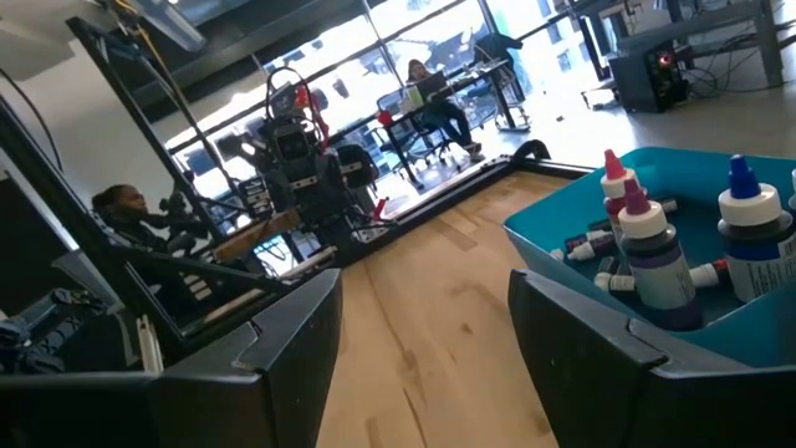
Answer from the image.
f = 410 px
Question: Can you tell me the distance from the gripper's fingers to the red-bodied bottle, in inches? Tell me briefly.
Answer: About 11in straight-line.

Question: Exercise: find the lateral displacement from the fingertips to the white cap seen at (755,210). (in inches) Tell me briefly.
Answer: Looks like 8in right.

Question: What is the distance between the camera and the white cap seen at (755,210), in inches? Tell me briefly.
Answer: 9in, roughly.

